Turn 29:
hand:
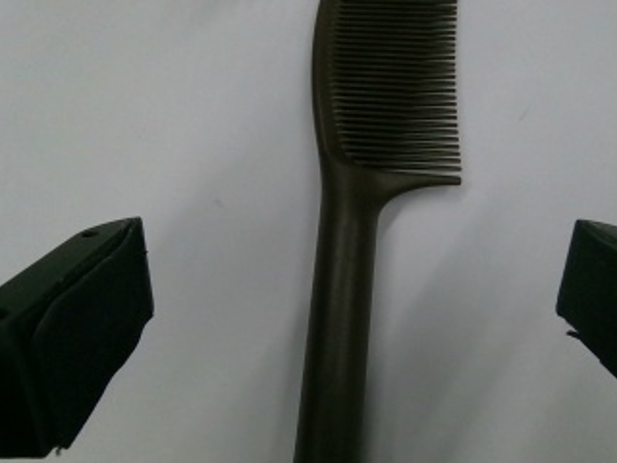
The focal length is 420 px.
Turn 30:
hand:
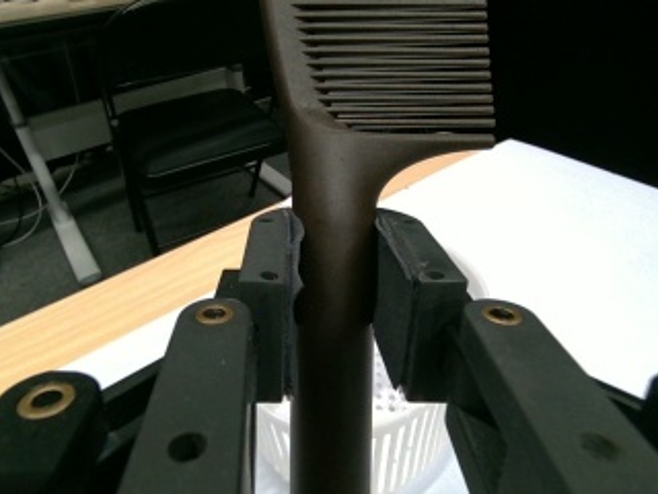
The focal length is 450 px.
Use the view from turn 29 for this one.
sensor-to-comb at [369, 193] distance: 135 millimeters
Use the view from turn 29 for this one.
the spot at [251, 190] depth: 155 millimeters
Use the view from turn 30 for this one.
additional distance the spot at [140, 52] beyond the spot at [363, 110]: 772 millimeters
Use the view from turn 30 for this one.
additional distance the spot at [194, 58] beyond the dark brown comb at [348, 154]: 851 millimeters
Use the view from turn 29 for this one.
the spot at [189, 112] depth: 168 millimeters
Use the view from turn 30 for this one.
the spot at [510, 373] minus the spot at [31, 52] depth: -1370 millimeters
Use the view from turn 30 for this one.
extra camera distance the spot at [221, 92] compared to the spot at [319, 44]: 1241 millimeters
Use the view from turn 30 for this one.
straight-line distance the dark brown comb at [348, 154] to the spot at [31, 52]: 1786 millimeters
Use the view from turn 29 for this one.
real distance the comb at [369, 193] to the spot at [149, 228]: 84 millimeters
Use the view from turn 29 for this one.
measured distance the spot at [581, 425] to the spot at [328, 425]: 74 millimeters
